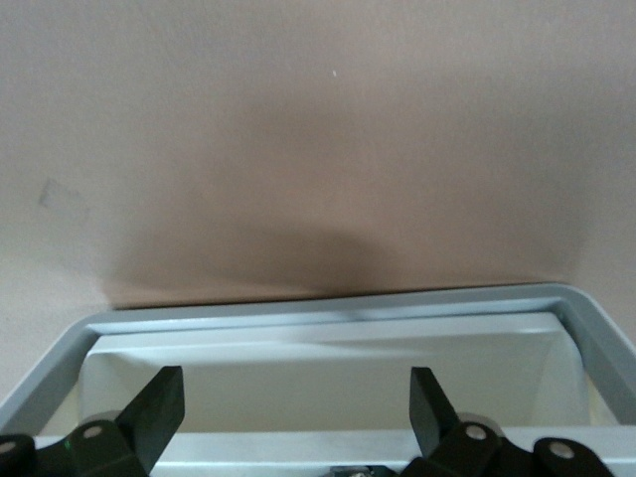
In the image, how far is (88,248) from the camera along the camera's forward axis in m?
0.212

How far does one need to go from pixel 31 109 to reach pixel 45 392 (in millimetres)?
136

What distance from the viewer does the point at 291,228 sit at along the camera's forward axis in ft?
0.638

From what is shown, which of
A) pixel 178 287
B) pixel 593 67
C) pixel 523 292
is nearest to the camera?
pixel 593 67

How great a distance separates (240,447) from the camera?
0.481 feet

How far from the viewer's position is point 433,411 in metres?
0.117

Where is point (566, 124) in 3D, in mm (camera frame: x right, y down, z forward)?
(100, -48, 155)

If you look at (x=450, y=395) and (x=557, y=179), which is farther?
(x=450, y=395)

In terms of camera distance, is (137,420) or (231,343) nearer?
(137,420)

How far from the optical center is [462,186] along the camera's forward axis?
174 mm

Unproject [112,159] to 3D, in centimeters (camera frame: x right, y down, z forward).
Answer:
(-9.8, -3.9, 18.1)

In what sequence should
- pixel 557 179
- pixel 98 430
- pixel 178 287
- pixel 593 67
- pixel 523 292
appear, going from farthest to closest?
pixel 178 287, pixel 523 292, pixel 557 179, pixel 593 67, pixel 98 430

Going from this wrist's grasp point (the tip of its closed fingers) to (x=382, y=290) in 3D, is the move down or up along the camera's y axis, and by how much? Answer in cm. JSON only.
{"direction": "up", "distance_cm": 3.6}

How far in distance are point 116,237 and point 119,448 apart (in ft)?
0.443

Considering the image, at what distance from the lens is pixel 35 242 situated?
0.699ft

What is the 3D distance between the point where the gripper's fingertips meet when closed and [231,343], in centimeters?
5.6

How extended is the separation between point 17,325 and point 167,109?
0.647 ft

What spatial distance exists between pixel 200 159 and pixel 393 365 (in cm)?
14.2

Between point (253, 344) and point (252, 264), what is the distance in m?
0.042

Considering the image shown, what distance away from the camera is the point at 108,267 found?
0.219m

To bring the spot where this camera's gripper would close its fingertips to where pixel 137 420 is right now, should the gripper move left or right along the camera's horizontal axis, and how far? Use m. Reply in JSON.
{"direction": "left", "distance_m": 0.045}

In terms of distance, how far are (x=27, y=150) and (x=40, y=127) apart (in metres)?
0.016

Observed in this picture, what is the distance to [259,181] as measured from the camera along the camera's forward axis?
0.181m

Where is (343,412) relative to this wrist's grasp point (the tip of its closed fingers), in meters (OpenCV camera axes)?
(0.024, 0.040, 0.066)

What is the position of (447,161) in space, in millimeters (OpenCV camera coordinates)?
(55, -36, 168)

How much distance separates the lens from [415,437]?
0.450 ft

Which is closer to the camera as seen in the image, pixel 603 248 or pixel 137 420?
pixel 137 420
